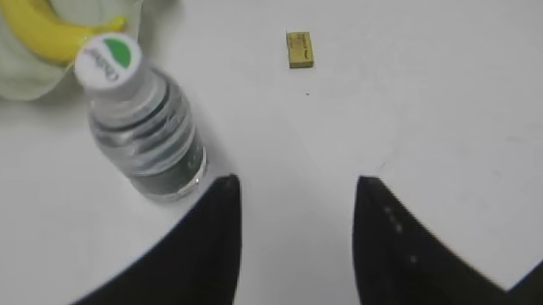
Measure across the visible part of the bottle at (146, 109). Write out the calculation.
Actual size ~ 5.5 cm
Edges: (103, 151), (174, 83)
Apparent size = sqrt((174 - 103)**2 + (151 - 83)**2) = 98 px
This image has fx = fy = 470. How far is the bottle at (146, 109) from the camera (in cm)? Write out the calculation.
Depth = focal length * actual size / apparent size = 470 * 5.5 / 98 = 26.4 cm
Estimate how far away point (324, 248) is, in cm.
35.5
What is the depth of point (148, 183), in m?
0.312
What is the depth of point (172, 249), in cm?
8.3
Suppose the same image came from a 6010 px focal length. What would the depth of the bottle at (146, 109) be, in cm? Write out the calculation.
Depth = focal length * actual size / apparent size = 6010 * 5.5 / 98 = 337.3 cm
